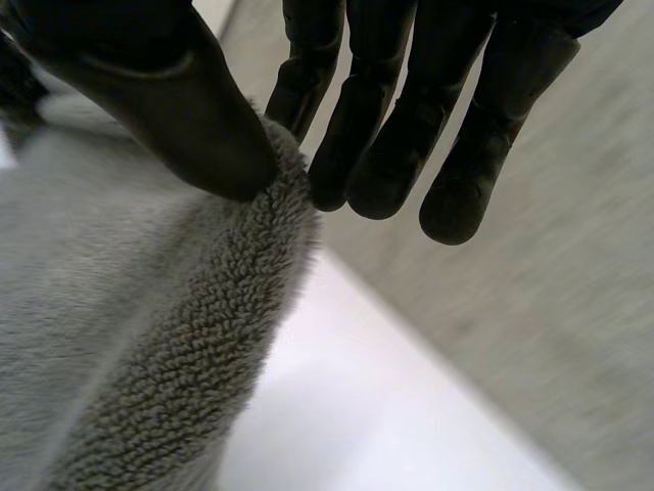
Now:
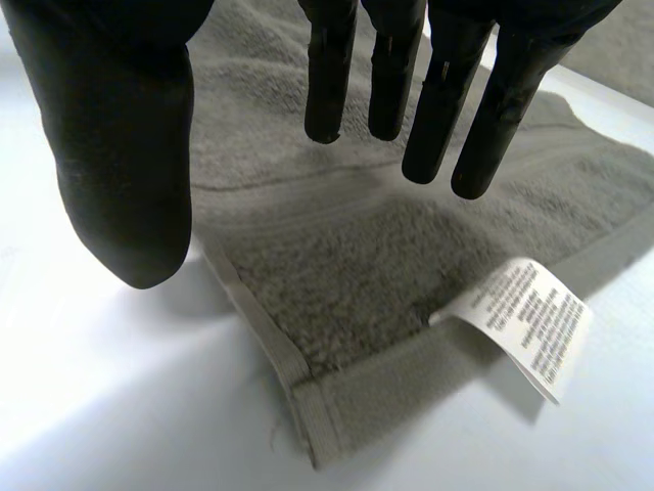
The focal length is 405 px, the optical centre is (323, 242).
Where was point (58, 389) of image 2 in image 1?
out of view
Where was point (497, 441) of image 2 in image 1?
out of view
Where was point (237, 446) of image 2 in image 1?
out of view
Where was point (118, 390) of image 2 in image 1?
out of view
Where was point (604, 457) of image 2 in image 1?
out of view
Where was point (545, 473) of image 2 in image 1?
out of view
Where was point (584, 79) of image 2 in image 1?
[382, 313]
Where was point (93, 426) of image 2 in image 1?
out of view
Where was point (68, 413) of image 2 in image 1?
out of view
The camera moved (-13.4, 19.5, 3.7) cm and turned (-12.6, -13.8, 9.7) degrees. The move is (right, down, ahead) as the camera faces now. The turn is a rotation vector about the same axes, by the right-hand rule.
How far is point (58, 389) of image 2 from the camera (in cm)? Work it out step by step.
In image 1: out of view, so can't triangulate
Depth ≈ 11.0 cm
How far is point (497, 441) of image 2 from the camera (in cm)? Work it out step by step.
In image 1: out of view, so can't triangulate
Depth ≈ 12.1 cm
